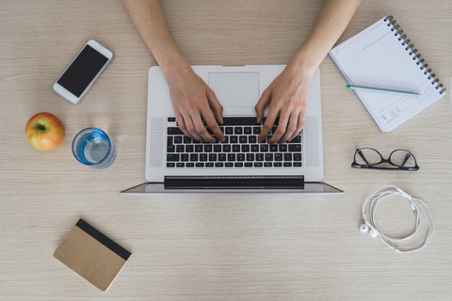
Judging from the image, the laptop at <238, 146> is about 0.360 m long.
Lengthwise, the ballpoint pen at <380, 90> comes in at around 0.156 m.
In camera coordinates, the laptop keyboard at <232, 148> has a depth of 0.737 m.
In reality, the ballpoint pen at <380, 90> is 0.008 m wide.
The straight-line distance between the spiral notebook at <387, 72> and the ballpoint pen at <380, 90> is 0.047 m.
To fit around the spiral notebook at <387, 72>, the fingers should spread 0.159 m.
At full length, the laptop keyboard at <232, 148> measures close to 0.275 m.
